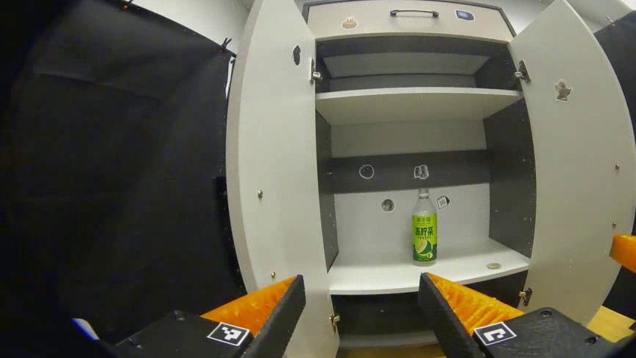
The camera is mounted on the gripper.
distance from camera to the spot at pixel (271,74)? No need to be exact.

The camera's distance to the spot at pixel (271,74) comes out to 0.25 metres.

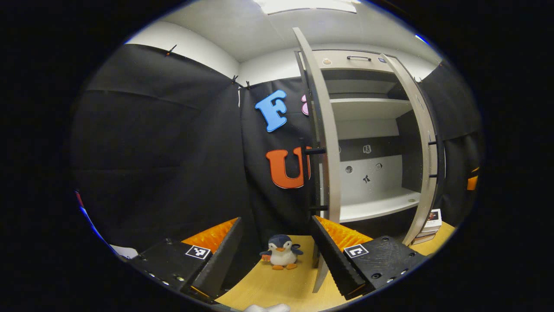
distance from camera to the spot at pixel (221,89)? No need to be exact.

The camera's distance to the spot at pixel (221,89) comes out to 0.88 metres.

